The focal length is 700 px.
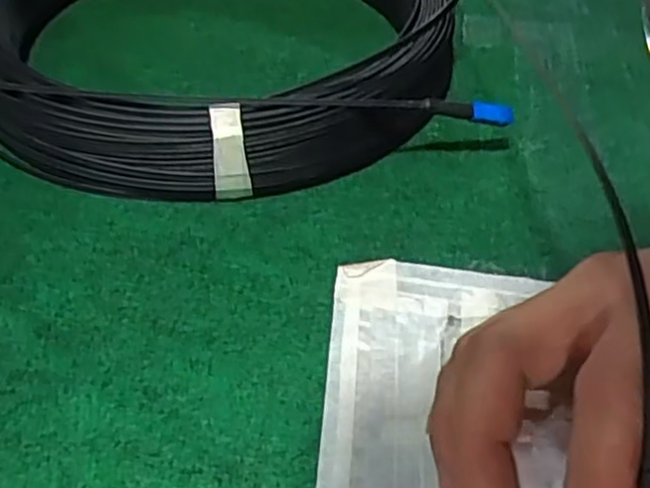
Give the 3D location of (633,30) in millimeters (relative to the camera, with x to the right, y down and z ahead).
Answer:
(234, -162, 517)

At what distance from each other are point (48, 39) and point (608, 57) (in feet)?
1.271

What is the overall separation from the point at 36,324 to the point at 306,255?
125 millimetres

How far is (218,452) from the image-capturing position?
0.271 m

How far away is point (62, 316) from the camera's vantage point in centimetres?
31.6

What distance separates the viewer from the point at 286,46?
48.1 centimetres

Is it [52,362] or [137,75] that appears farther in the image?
[137,75]

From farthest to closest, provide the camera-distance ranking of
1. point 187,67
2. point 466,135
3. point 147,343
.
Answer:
point 187,67 > point 466,135 > point 147,343

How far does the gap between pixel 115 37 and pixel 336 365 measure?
0.302 m

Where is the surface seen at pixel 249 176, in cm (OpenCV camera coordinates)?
(-3.8, -3.5, 35.8)

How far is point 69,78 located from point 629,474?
40.5 cm

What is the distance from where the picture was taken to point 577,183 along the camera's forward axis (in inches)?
15.23

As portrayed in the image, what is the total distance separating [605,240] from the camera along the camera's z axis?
0.353 metres

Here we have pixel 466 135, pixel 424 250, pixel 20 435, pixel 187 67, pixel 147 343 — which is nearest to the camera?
pixel 20 435

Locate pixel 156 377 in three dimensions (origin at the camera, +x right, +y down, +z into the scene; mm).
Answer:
(-70, 55, 295)

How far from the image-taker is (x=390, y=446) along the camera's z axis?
0.878 ft

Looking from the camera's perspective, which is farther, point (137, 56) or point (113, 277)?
point (137, 56)

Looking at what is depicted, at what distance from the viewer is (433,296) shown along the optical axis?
327mm

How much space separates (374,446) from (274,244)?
0.122 m

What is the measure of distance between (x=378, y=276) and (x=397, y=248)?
2.2cm

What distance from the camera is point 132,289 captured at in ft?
1.077

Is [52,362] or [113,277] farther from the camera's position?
[113,277]

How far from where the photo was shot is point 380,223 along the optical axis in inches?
14.23
